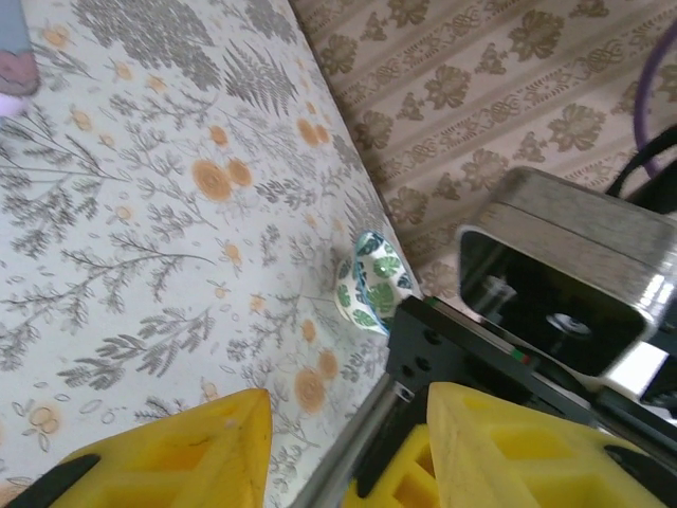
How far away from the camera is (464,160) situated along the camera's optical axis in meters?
0.649

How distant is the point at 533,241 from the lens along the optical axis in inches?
3.34

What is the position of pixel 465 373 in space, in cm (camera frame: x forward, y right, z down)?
(13.8, 4.2, 4.0)

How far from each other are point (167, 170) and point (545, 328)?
0.298m

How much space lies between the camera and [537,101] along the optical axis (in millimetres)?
589

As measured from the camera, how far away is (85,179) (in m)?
0.261

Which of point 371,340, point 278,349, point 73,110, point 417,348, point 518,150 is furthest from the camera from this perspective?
point 518,150

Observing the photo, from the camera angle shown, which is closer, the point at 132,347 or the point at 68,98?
the point at 132,347

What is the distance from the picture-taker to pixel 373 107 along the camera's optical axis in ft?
2.270

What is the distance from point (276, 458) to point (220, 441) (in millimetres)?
269

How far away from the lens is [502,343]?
14.0 cm

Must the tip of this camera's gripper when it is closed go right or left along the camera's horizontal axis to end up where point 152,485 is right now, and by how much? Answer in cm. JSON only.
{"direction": "left", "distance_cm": 2.9}

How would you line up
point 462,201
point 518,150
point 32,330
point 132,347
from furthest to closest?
point 462,201, point 518,150, point 132,347, point 32,330

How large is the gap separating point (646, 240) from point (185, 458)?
9.7 cm

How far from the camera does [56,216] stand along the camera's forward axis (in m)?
0.238

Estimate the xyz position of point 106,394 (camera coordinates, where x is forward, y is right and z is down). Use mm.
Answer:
(225, -130, 77)

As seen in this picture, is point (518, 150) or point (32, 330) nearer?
point (32, 330)

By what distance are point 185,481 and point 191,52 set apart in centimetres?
43.1

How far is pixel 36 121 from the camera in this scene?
248mm

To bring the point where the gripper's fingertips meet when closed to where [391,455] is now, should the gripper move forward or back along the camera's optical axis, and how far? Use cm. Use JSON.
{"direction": "forward", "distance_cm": 2.4}

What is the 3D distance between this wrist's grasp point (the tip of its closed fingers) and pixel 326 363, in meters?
0.313

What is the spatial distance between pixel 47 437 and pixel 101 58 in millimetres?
262

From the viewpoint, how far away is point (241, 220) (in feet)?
1.218

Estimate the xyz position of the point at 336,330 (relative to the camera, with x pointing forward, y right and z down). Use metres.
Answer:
(0.432, -0.006, 0.080)

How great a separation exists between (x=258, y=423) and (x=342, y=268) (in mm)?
348

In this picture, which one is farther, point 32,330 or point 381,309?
point 381,309

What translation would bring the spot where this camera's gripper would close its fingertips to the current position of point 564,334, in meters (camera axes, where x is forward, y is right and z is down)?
(0.008, 0.053, -0.014)
